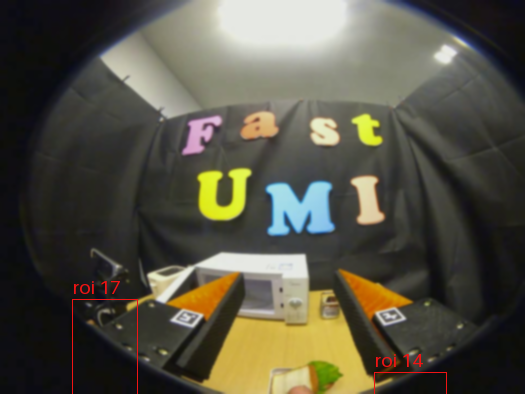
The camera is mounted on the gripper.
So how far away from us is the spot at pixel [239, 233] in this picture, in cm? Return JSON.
{"answer_cm": 89.7}
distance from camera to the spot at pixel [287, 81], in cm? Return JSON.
{"answer_cm": 176.5}
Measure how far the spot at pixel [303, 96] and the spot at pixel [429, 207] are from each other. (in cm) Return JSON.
{"answer_cm": 219.6}
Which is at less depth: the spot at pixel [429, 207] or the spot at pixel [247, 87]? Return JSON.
{"answer": "spot at pixel [429, 207]"}
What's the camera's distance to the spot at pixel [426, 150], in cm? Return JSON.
{"answer_cm": 60.4}
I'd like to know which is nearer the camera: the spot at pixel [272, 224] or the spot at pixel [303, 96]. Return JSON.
{"answer": "spot at pixel [272, 224]"}
